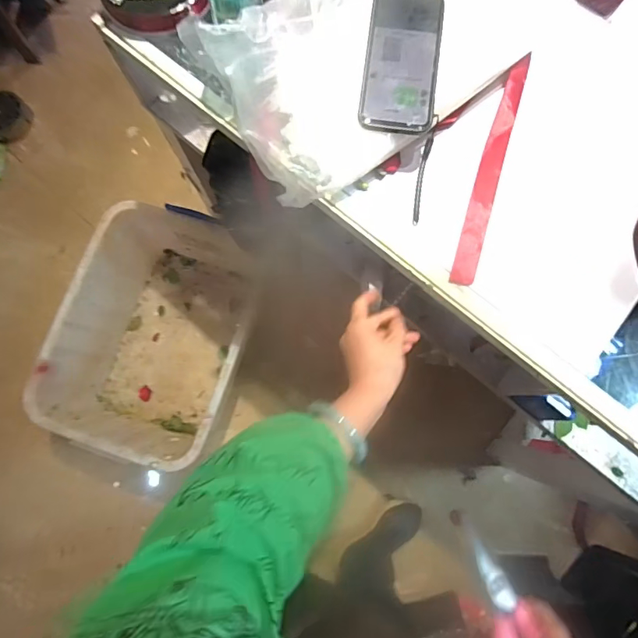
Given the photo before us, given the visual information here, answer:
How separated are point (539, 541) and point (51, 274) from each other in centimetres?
149.3

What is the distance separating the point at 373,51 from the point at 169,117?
1.227 feet

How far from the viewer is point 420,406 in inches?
50.80

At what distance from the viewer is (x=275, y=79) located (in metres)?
0.505

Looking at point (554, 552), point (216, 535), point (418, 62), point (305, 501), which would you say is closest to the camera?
point (216, 535)

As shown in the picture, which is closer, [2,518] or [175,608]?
[175,608]

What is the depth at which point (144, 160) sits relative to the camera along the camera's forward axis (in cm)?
135.6

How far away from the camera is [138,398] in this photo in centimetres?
124.6

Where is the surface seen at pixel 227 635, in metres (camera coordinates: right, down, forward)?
(-0.048, 0.163, 0.256)

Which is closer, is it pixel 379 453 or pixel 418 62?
pixel 418 62

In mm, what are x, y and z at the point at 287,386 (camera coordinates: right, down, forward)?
(-86, 178, 1289)

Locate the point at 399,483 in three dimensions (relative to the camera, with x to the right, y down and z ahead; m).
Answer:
(0.213, 0.434, 1.298)

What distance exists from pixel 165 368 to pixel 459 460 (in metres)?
0.810

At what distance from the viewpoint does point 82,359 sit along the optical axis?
1111 millimetres

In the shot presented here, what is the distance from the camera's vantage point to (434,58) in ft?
1.566

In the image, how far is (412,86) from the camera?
47.1 cm

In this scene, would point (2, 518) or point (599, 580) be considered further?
point (2, 518)

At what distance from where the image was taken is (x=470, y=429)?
126.1 cm

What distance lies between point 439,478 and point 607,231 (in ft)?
2.948

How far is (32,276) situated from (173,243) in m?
0.418

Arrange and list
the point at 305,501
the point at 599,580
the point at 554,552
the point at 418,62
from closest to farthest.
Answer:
the point at 305,501
the point at 418,62
the point at 599,580
the point at 554,552

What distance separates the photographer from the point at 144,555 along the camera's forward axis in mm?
310

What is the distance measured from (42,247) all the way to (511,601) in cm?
136.6
